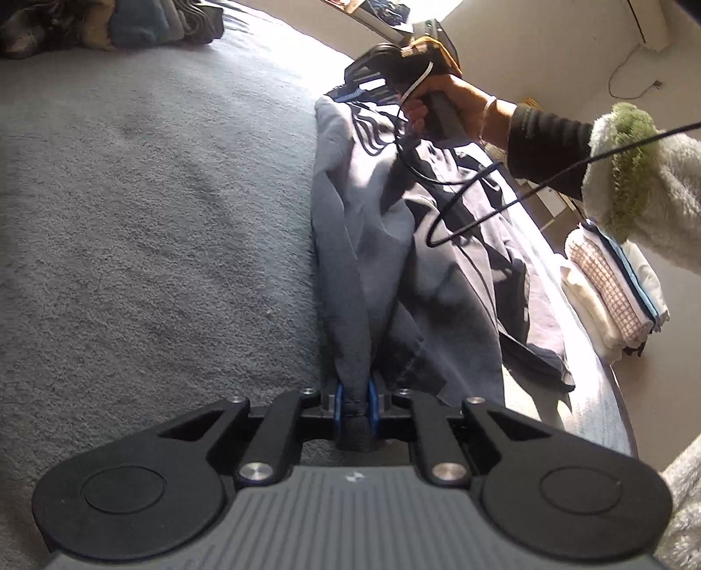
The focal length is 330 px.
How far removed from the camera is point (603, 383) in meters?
0.521

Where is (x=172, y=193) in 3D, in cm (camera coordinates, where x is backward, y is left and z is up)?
(-16.3, 10.4, 6.1)

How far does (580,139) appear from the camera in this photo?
10.27 inches

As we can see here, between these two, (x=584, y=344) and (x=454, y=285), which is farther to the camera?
(x=584, y=344)

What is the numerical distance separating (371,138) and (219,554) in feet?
1.267

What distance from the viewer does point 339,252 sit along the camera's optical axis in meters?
0.189

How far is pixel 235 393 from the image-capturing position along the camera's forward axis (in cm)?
13.2

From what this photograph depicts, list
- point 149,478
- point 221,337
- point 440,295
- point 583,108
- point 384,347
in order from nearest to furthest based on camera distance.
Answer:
1. point 149,478
2. point 221,337
3. point 384,347
4. point 440,295
5. point 583,108

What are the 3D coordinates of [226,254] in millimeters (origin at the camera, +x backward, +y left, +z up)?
(-165, 67, 24)

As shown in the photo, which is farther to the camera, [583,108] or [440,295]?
[583,108]

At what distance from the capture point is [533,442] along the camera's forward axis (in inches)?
2.49

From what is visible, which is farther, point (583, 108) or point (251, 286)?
point (583, 108)

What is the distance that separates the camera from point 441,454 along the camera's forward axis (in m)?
0.065

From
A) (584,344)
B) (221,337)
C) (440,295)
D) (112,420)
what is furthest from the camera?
(584,344)

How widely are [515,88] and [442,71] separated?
1.809 meters

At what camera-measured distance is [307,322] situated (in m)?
0.175

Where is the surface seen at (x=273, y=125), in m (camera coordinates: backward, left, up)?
(-0.268, 0.073, 0.161)

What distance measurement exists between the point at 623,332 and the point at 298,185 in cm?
70.7

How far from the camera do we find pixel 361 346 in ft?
0.509

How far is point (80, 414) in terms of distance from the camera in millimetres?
84

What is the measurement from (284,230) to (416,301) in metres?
0.101

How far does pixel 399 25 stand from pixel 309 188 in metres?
1.911

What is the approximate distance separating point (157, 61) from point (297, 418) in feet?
1.197
